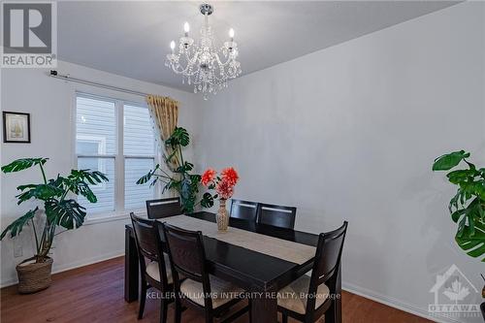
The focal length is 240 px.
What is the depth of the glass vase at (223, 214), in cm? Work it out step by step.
Edges: (222, 198), (222, 231)
Physical span ≈ 29.9 cm
Apparent span = 231 − 198 = 33 px
Distance = focal length × physical span ÷ apparent span = 240 × 29.9 ÷ 33 = 217.5 cm
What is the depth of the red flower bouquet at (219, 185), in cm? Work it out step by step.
Edges: (200, 180), (238, 180)
Physical span ≈ 33.1 cm
Apparent span = 238 − 200 = 38 px
Distance = focal length × physical span ÷ apparent span = 240 × 33.1 ÷ 38 = 209.1 cm
